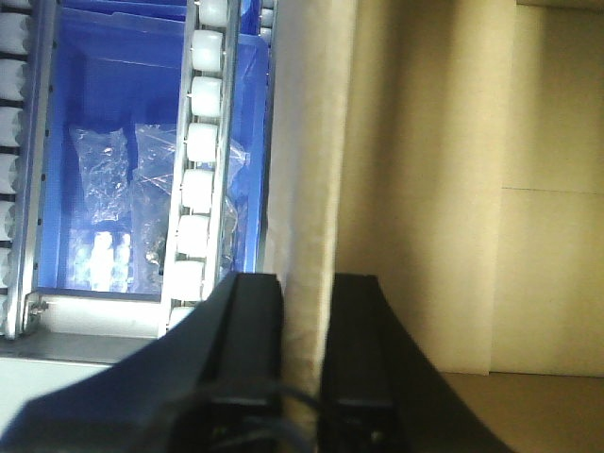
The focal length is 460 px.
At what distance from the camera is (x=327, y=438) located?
0.08 metres

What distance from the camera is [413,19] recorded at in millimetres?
327

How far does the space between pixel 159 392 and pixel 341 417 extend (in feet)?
0.10

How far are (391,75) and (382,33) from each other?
0.03m

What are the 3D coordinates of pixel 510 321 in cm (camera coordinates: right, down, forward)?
(15.6, 8.3, 33.1)

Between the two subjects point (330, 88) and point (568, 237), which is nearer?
point (330, 88)

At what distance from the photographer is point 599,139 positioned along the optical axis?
33.7cm

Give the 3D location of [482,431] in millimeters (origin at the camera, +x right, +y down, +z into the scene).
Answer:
(28, 33, 67)

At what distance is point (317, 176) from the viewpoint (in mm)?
83

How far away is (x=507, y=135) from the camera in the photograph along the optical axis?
333 mm

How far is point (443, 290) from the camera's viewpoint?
0.33 m

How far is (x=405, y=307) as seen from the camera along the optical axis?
0.33 metres

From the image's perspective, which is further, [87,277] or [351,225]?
[87,277]

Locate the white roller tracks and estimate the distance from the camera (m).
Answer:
(198,188), 0.364 m

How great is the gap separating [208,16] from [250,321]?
33.6cm

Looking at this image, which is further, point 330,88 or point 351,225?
point 351,225

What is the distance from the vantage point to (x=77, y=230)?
836 mm

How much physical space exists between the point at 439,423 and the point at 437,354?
285 millimetres
